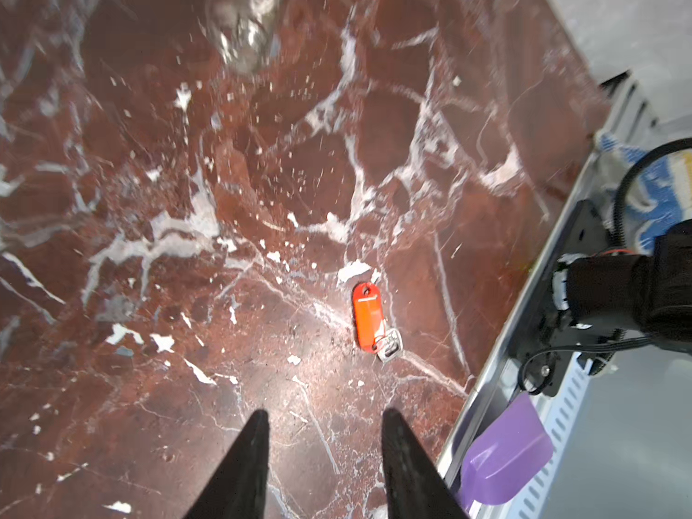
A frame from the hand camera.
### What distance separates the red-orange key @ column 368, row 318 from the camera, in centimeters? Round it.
24 centimeters

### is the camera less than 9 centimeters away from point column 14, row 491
no

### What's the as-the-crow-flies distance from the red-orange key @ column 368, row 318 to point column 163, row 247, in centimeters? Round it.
15 centimeters

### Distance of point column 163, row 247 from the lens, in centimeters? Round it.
18 centimeters

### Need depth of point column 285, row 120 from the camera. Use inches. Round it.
9 inches

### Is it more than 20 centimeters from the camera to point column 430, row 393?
yes

